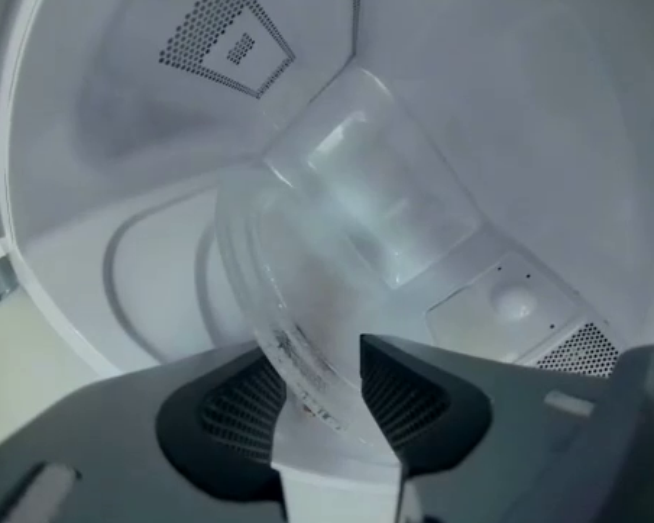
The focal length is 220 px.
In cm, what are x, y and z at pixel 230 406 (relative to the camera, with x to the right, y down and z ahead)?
(-3.1, 4.8, 6.4)

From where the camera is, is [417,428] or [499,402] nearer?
[499,402]

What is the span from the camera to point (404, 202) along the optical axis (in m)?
0.257

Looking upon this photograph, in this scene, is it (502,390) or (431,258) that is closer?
(502,390)

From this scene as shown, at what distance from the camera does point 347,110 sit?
20.4cm

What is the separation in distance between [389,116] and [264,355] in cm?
24.5

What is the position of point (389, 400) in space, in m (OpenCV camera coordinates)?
(0.025, 0.057, 0.081)

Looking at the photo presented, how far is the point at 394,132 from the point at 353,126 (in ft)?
0.152

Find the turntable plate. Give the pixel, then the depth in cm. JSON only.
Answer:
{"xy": [355, 207], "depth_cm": 27.3}

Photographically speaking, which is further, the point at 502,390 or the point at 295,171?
the point at 295,171

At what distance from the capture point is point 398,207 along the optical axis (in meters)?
0.263

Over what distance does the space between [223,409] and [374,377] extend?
62mm

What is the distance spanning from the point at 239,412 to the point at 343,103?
263mm

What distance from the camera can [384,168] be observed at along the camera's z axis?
0.241m

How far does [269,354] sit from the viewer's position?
8.5 centimetres

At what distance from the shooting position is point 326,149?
0.239 metres

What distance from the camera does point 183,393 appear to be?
0.178 ft

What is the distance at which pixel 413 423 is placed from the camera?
6.7cm
